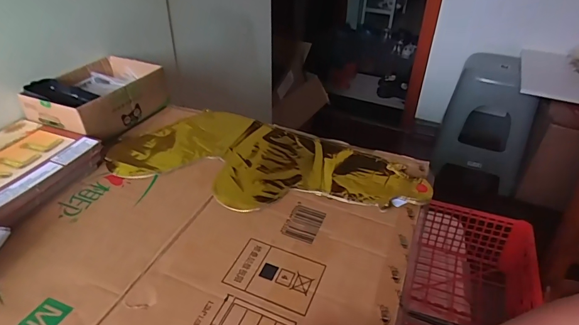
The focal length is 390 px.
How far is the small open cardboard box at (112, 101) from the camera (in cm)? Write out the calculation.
Edges: (32, 120), (161, 66)
Physical size: about 22.6 cm
Size in the image = sqrt((161 - 32)^2 + (120 - 66)^2) = 140 px
Distance = focal length * physical size / size in the image = 390 * 22.6 / 140 = 63.0 cm
